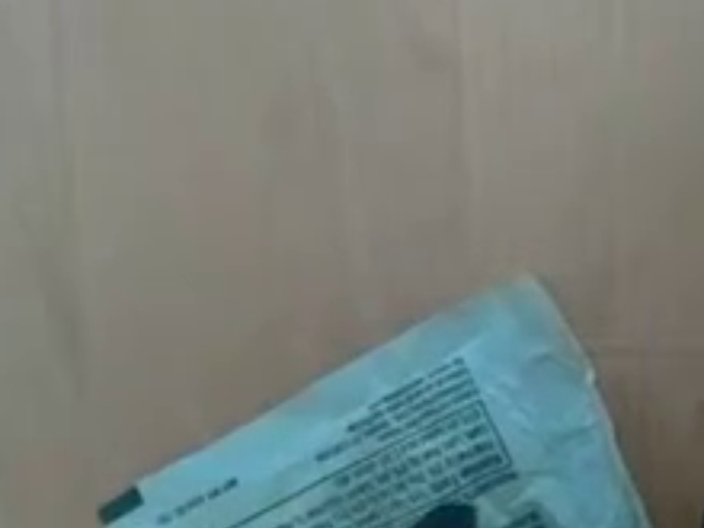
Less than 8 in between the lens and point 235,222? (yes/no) yes
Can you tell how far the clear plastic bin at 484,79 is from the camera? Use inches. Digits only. no clear plastic bin in view
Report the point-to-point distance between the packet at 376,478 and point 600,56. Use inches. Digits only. 1.9
